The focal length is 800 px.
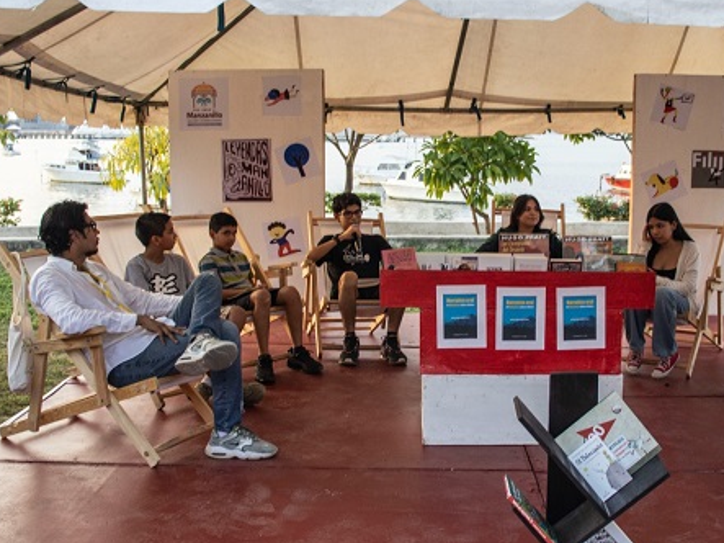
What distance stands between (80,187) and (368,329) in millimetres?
25811

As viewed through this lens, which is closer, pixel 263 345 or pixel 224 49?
pixel 263 345

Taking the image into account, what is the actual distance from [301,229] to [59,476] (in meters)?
3.60

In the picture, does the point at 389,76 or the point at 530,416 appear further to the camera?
the point at 389,76

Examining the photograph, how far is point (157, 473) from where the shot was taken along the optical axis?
11.7 feet

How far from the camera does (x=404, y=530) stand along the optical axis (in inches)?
114

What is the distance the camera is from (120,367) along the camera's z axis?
12.5 ft

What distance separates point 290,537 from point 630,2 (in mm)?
2209

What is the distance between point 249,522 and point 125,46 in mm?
4479

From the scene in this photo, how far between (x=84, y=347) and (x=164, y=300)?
748mm

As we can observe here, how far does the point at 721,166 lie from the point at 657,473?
5273 mm

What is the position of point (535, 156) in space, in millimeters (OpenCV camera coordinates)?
(2306, -1534, 10461)

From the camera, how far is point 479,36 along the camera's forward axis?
6.84 metres

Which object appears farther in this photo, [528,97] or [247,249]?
[528,97]

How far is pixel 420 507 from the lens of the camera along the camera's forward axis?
3104 millimetres

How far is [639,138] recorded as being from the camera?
6.60 m

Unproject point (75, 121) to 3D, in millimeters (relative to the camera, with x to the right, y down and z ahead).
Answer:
(-2540, -1337, 7460)

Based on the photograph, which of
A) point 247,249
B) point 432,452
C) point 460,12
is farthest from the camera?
point 247,249

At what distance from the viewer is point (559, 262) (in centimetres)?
372

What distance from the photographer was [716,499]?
10.2 feet

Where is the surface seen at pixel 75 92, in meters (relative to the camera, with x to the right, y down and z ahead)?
(-2.44, -1.54, 7.17)

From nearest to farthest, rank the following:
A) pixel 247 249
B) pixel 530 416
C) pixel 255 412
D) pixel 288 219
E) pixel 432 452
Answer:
pixel 530 416 → pixel 432 452 → pixel 255 412 → pixel 247 249 → pixel 288 219

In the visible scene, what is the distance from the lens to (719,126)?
6.57m
